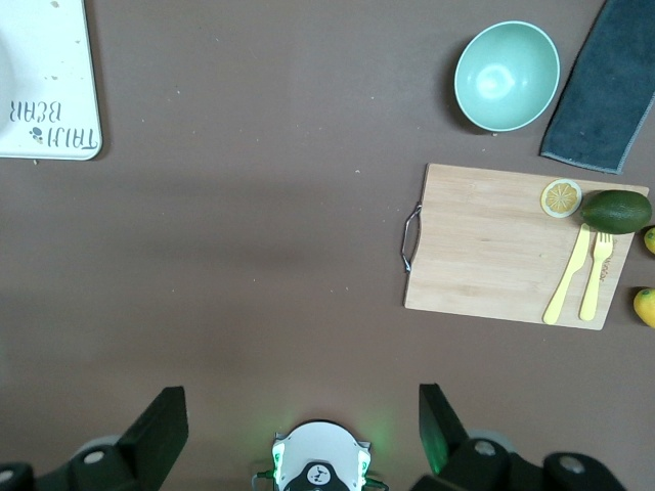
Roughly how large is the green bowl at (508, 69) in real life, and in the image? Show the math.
Real span ≈ 13.2 cm
Opposite edges: (471, 40), (542, 111)
Apparent span = √((542 − 471)² + (111 − 40)²) = 100 px
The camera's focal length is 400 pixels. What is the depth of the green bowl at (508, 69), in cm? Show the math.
Distance = focal length × real span ÷ apparent span = 400 × 13.2 ÷ 100 = 52.8 cm
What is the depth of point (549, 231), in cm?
60.7
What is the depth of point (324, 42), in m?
0.561
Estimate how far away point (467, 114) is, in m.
0.530
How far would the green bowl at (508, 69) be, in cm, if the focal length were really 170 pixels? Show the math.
Distance = focal length × real span ÷ apparent span = 170 × 13.2 ÷ 100 = 22.4 cm
